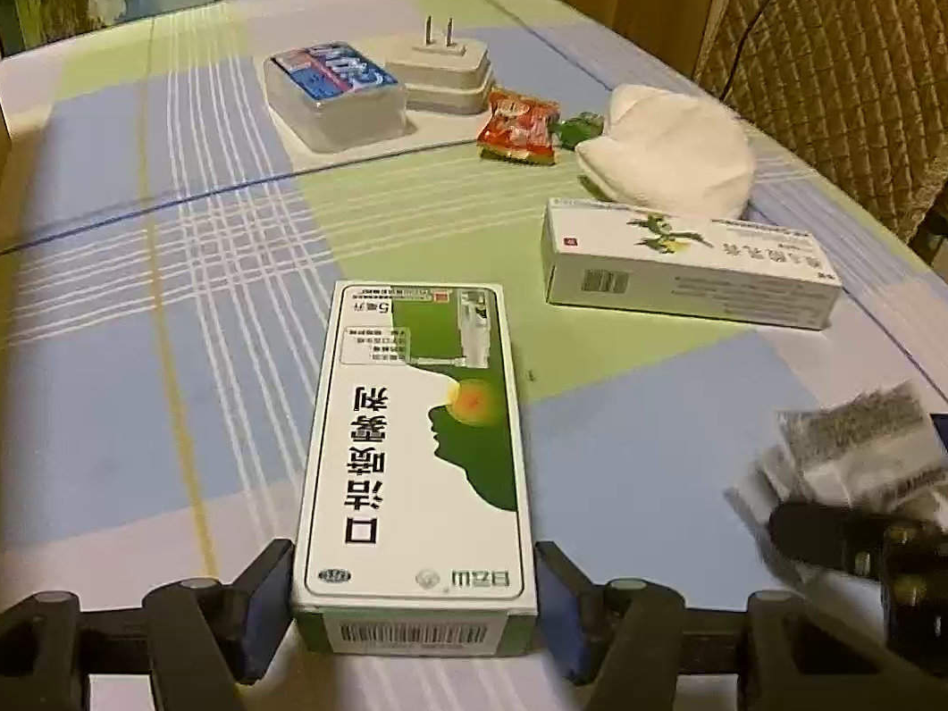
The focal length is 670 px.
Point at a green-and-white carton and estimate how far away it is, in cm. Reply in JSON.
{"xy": [416, 452], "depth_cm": 16.5}
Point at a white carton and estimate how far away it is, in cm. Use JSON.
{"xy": [689, 269], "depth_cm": 24.1}
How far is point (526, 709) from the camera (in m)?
0.155
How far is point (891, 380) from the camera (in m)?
0.237
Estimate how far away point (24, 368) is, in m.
0.230
